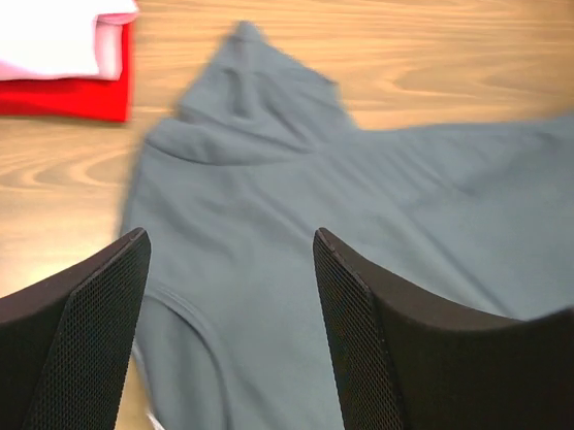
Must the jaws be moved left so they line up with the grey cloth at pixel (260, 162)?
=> no
